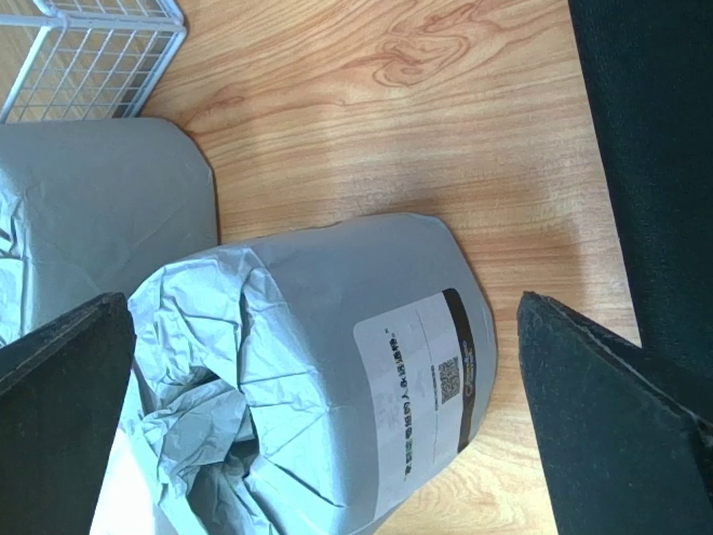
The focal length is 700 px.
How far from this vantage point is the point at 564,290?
26.7cm

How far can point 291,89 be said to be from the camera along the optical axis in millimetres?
320

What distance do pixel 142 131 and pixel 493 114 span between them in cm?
18.1

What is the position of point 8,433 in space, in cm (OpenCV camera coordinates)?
(-4.9, 2.3, 9.6)

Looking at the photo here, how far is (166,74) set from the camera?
1.204ft

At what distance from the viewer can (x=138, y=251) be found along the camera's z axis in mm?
318

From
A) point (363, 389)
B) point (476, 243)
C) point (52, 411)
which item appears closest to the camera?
point (52, 411)

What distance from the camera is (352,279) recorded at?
0.750 feet

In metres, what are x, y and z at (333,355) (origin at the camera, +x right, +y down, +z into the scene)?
(-0.007, 0.026, 0.208)

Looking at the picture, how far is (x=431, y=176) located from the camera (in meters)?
0.288

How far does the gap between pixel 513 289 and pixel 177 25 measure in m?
0.211

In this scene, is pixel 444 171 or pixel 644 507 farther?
pixel 444 171

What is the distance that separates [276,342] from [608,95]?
0.136m

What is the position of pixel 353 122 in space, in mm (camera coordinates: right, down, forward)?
(-1, -64, 304)

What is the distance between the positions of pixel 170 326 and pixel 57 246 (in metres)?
0.091

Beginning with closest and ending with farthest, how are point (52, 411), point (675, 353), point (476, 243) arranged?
1. point (52, 411)
2. point (675, 353)
3. point (476, 243)

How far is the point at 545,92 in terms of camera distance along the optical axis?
0.254 metres

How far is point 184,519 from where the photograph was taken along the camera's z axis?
24.0cm

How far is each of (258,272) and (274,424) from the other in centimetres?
4.6

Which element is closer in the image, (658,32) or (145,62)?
(658,32)

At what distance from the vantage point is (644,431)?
0.086 meters

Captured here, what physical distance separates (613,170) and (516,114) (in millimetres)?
44

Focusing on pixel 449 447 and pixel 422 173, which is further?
pixel 422 173
